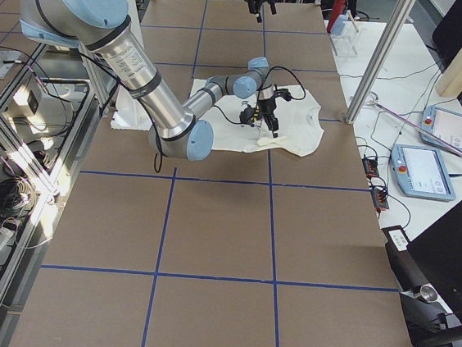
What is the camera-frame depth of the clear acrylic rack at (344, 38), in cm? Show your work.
Real span ≈ 22.7 cm
Edge pixels: (344, 20), (344, 57)
Span in pixels = 57 − 20 = 37 px
Focal length ≈ 300 px
Distance = focal length × real span ÷ span in pixels = 300 × 22.7 ÷ 37 = 184.1 cm
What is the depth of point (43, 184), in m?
2.054
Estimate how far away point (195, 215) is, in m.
1.150
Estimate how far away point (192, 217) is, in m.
1.146
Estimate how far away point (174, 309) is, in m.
0.954
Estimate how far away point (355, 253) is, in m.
1.063
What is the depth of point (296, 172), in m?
1.272
